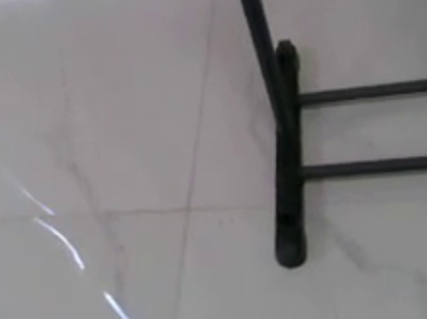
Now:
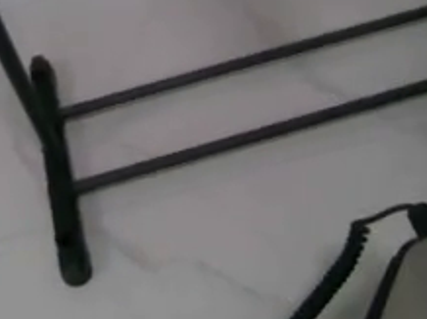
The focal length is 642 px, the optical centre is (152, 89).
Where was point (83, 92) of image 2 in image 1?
[326, 82]
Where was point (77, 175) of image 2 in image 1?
[306, 161]
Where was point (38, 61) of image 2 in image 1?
[284, 45]
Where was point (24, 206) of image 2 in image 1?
[249, 180]
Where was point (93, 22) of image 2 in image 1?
[344, 11]
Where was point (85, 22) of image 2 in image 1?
[336, 10]
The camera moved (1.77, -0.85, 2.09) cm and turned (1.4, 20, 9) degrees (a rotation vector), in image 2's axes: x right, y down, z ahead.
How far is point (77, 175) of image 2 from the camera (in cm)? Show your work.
Match in image 1: (306, 161)
Lens distortion: small
Without the rotation = (306, 161) rotated by (-1.4, -20, -9) degrees = (90, 168)
Parallax in x = 90 - 77 = 13 px
Pixels from centre = 90 - 152 = -62 px
Depth = (focal length * move right - pixels from centre * move ahead) / parallax = (642 * 1.77 - (-62) * 2.09) / 13 = (1136.34 - (-129.58)) / 13 = 1265.92 / 13 = 97.4 cm
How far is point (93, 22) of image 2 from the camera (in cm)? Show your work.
Match in image 1: (344, 11)
Lens distortion: small
Without the rotation = (344, 11) rotated by (-1.4, -20, -9) degrees = (102, 19)
Parallax in x = 102 - 93 = 9 px, too small to triangulate
Estimated depth: about 114.3 cm
